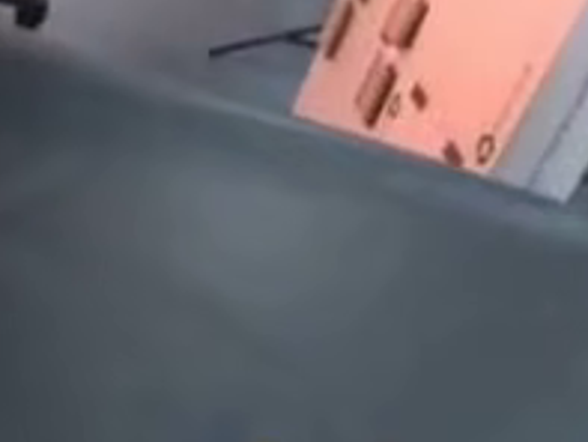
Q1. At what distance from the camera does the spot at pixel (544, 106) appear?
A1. 44.6 inches.

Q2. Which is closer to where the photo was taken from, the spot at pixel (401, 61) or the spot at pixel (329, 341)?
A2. The spot at pixel (329, 341).

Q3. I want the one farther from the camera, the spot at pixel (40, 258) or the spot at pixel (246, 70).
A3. The spot at pixel (246, 70).

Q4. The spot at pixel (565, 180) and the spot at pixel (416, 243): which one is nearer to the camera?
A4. The spot at pixel (416, 243).

